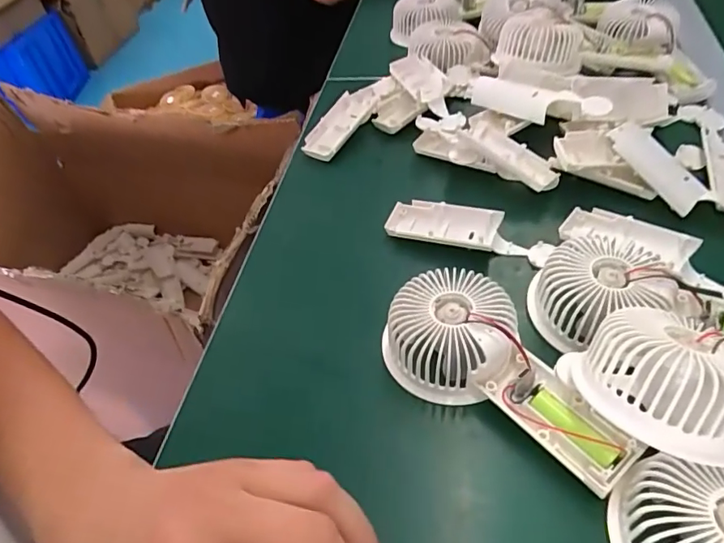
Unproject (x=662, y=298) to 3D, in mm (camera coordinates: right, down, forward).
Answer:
(183, 16, 311)

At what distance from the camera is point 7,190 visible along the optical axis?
116.1 centimetres

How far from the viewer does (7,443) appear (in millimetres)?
252

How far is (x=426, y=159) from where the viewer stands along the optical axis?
489mm

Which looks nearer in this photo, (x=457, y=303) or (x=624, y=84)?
(x=457, y=303)

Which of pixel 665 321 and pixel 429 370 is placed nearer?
pixel 665 321

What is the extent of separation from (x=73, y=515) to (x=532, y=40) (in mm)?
526

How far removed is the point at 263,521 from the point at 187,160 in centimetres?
76.7

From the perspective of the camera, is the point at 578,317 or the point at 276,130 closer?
the point at 578,317

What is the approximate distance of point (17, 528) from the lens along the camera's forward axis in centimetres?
29.4

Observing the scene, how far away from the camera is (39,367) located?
0.327 metres

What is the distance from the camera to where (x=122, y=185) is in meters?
1.017

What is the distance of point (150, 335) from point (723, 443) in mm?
507

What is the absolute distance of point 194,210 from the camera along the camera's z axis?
3.298 ft

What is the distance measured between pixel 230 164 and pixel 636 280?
0.635 meters

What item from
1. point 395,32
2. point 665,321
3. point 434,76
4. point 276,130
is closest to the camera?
point 665,321

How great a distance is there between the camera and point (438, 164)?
1.583 ft

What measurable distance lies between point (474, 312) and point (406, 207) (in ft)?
0.467

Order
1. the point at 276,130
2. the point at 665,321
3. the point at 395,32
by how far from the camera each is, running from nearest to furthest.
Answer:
1. the point at 665,321
2. the point at 395,32
3. the point at 276,130

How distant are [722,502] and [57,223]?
1.291 m

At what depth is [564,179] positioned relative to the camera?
435 mm

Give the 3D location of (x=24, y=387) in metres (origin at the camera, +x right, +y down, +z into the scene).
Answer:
(-0.204, 0.070, 0.306)

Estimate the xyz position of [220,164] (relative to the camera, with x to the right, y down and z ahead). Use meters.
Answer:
(-0.228, -0.173, 0.823)
